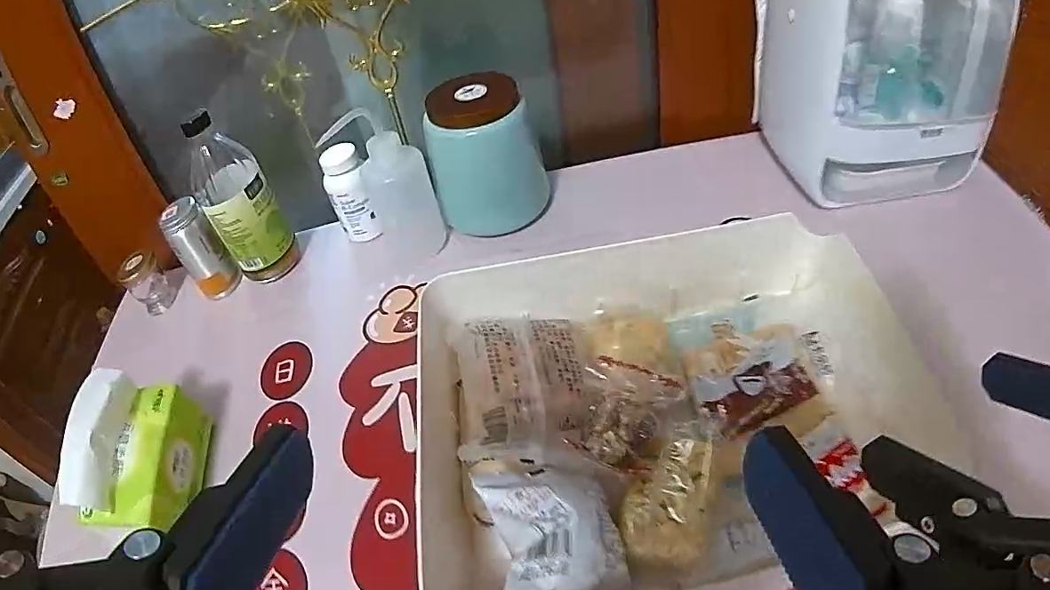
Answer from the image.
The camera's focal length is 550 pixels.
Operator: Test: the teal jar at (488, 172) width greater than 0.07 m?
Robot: yes
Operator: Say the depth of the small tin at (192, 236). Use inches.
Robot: 19.4 in
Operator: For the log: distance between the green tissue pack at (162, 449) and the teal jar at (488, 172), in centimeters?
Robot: 36.7 cm
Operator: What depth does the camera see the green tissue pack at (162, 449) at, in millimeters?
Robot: 344 mm
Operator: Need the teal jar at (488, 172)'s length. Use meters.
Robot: 0.156 m
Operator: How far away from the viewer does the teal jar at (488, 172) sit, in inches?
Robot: 19.2 in
